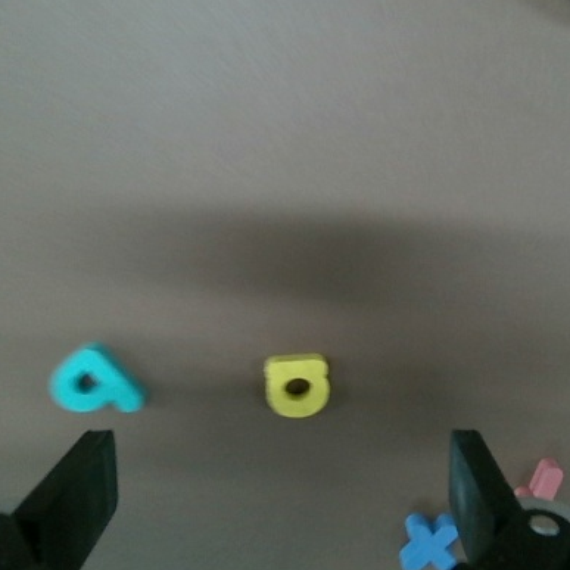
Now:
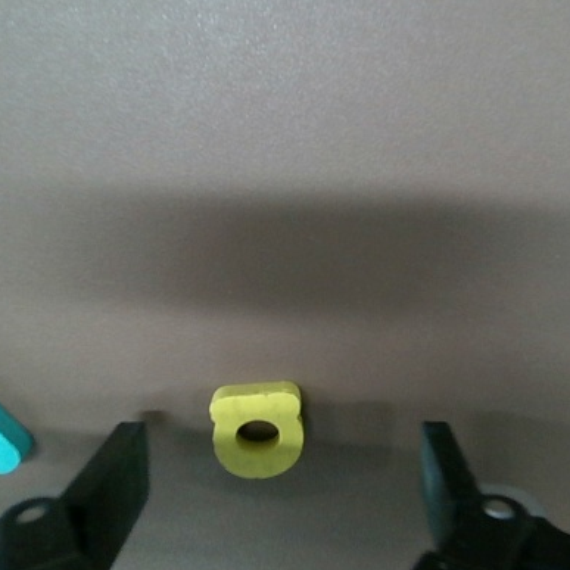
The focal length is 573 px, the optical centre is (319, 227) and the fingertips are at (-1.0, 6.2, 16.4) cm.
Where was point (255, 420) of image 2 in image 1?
[297, 378]
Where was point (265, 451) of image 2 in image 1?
[302, 399]
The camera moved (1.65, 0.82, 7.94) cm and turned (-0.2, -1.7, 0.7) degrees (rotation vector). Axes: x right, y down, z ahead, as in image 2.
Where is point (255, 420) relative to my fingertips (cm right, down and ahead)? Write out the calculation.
In image 1: (297, 378)
Lens distortion: small
Without the rotation = (297, 378) rotated by (0.2, 1.7, -0.7) degrees = (316, 376)
Disparity in x = 316 - 255 = 61 px
Pixels from centre = 316 - 319 = -3 px
Depth = (focal length · move right - pixels from centre · move ahead) / disparity = (573 · 1.65 - (-3) · 7.94) / 61 = (945.45 - (-23.82)) / 61 = 969.27 / 61 = 15.9 cm
Right of the camera = (x - centre x) · depth / focal length = (255 - 319) · 15.9 / 573 = -1.8 cm
Down from the camera = (y - centre y) · depth / focal length = (420 - 227) · 15.9 / 573 = 5.4 cm
Offset = (right, down, depth) - fingertips = (-1.8, 5.4, 15.9) - (-1.0, 6.2, 16.4) = (-0.8, -0.8, -0.5) cm
Would the fingertips close on that exact spot? yes
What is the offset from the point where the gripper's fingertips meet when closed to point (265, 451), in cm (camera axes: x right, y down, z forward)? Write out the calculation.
In image 1: (302, 399)
Lens distortion: small
Without the rotation = (302, 399) rotated by (0.2, 1.7, -0.7) degrees = (321, 397)
Disparity in x = 321 - 265 = 56 px
Pixels from centre = 321 - 319 = 2 px
Depth = (focal length · move right - pixels from centre · move ahead) / disparity = (573 · 1.65 - 2 · 7.94) / 56 = (945.45 - 15.88) / 56 = 929.57 / 56 = 16.6 cm
Right of the camera = (x - centre x) · depth / focal length = (265 - 319) · 16.6 / 573 = -1.6 cm
Down from the camera = (y - centre y) · depth / focal length = (451 - 227) · 16.6 / 573 = 6.5 cm
Offset = (right, down, depth) - fingertips = (-1.6, 6.5, 16.6) - (-1.0, 6.2, 16.4) = (-0.6, 0.3, 0.2) cm
Would the fingertips close on that exact spot? yes
